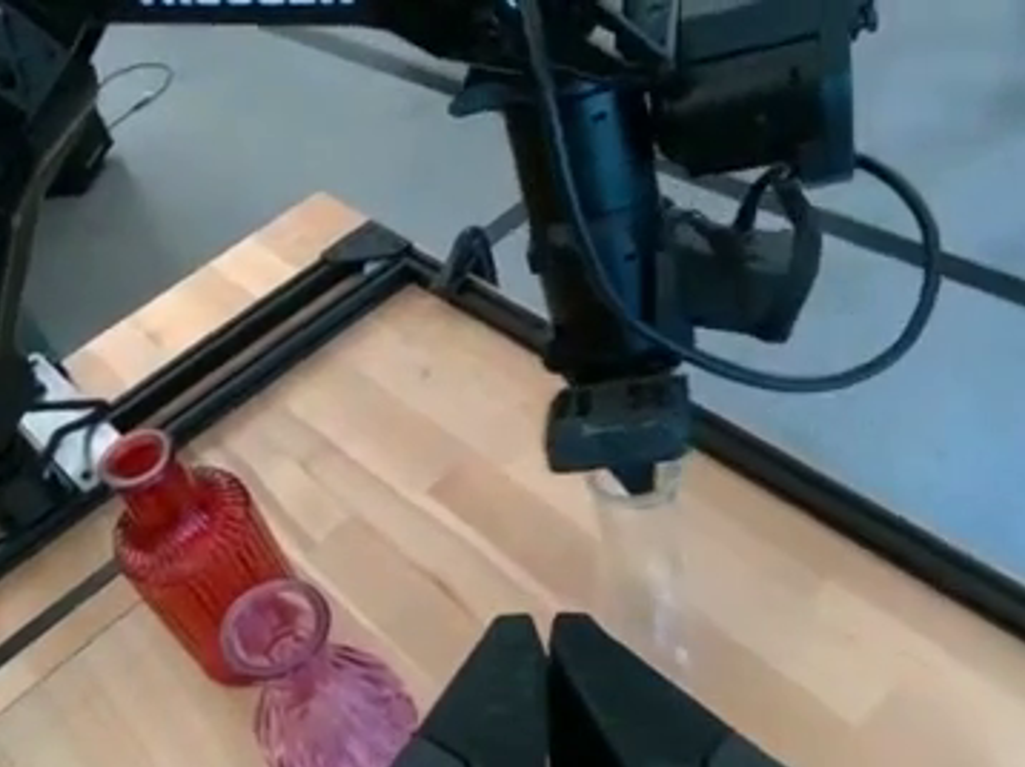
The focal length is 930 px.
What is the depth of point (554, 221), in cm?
38.4
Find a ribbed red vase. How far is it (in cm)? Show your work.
Location: (196, 542)
Edge pixels: (141, 596), (254, 503)
Span in pixels = sqrt((254 - 141)^2 + (596 - 503)^2) = 146 px
True span ≈ 5.8 cm
Depth = focal length * true span / span in pixels = 930 * 5.8 / 146 = 36.9 cm
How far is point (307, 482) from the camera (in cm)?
69.8
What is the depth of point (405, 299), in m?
0.811
